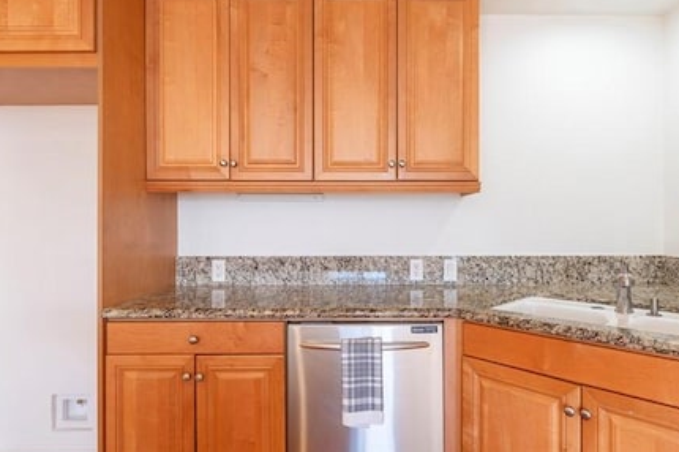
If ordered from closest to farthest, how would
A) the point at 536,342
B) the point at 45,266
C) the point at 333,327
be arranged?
1. the point at 536,342
2. the point at 333,327
3. the point at 45,266

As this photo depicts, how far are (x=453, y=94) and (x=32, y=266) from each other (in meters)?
2.24

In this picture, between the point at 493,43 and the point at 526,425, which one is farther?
the point at 493,43

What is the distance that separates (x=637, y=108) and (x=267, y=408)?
229cm

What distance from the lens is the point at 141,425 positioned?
1.83 metres

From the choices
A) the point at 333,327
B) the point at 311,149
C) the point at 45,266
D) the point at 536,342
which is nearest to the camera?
the point at 536,342

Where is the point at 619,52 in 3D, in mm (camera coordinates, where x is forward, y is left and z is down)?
(2320, -1449, -892)

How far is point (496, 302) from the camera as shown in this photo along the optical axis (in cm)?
187

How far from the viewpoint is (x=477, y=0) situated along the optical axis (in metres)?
2.05

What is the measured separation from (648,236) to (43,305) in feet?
10.2

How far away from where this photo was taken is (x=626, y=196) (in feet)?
7.64

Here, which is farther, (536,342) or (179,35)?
(179,35)

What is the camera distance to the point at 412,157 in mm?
2073

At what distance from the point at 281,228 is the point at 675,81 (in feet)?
6.91

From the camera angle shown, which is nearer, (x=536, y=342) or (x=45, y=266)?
(x=536, y=342)

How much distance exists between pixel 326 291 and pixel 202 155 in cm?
82

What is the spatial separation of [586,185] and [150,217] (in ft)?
7.04

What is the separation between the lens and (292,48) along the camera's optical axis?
2097mm

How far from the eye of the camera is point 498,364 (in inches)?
64.0

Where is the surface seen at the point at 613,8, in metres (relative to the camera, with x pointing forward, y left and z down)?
(2.24, -1.36, -1.08)

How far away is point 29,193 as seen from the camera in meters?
2.49

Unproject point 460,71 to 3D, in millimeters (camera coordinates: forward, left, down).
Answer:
(2052, -541, -683)

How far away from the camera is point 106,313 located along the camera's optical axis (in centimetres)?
183
